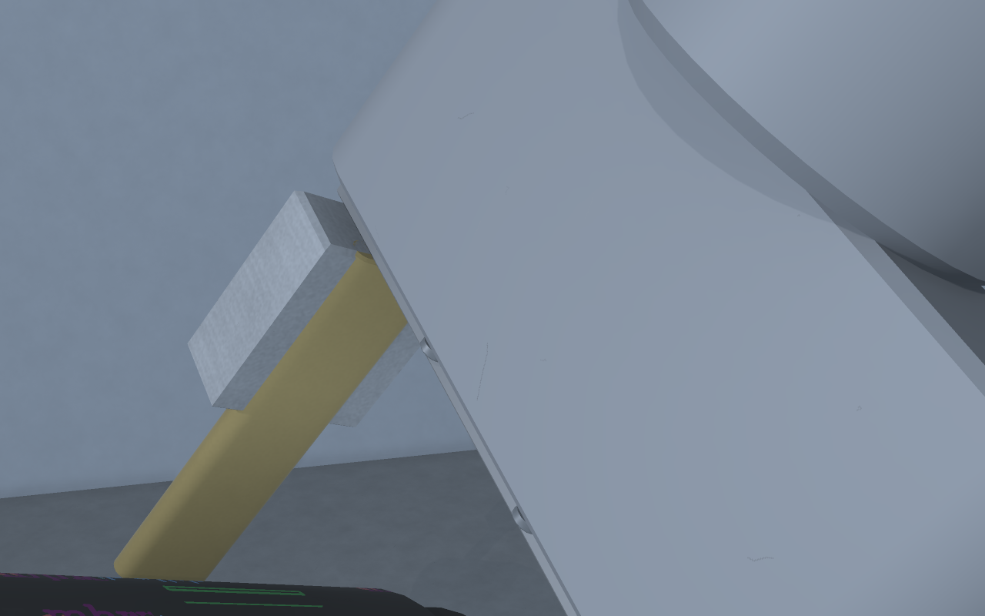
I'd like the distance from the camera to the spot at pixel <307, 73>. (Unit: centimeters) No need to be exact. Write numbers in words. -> three hundred three centimetres
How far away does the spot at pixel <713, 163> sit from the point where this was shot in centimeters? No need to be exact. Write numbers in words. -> seventeen centimetres
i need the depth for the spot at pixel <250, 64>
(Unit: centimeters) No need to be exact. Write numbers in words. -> three hundred centimetres
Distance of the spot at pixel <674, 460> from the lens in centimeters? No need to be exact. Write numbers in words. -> seventeen centimetres
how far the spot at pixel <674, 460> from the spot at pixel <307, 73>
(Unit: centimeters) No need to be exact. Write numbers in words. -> two hundred ninety-four centimetres
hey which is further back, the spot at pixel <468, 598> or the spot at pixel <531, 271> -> the spot at pixel <468, 598>
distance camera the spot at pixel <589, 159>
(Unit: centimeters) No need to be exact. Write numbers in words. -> nineteen centimetres
